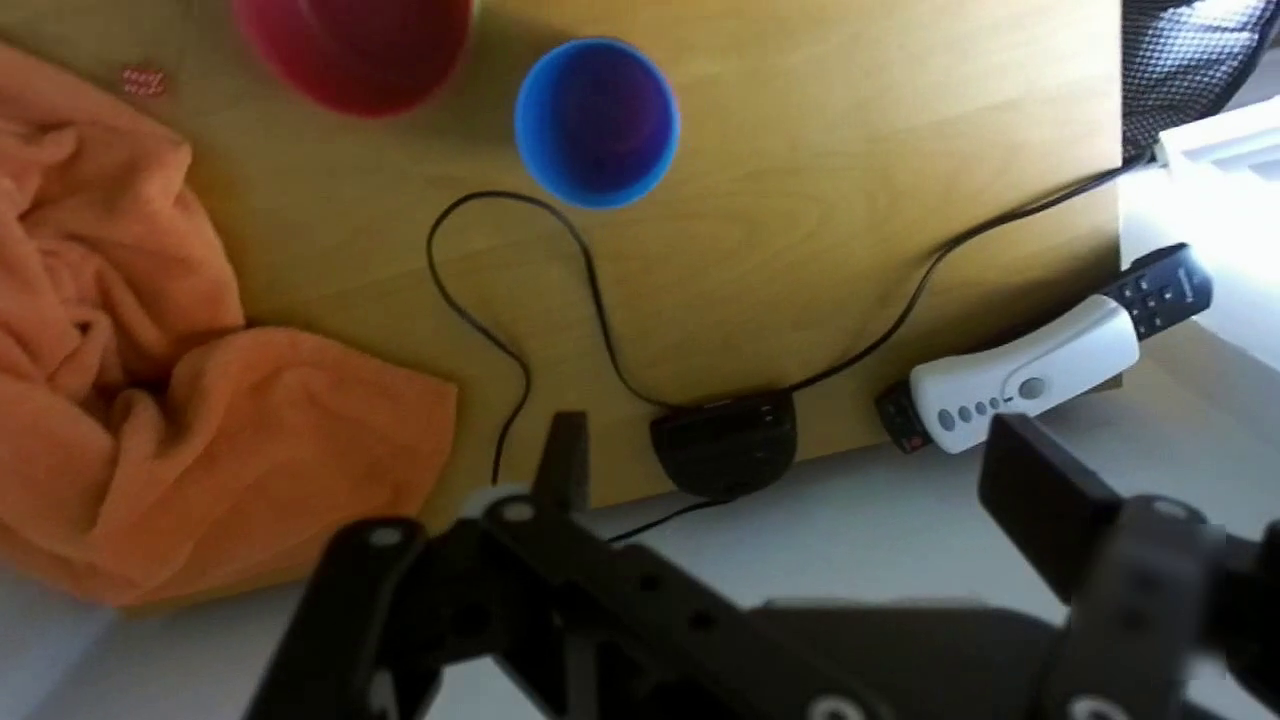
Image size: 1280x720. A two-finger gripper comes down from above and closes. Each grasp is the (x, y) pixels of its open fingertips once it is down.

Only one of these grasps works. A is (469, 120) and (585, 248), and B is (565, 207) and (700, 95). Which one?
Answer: B

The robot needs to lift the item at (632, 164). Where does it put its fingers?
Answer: [[513, 74], [633, 205]]

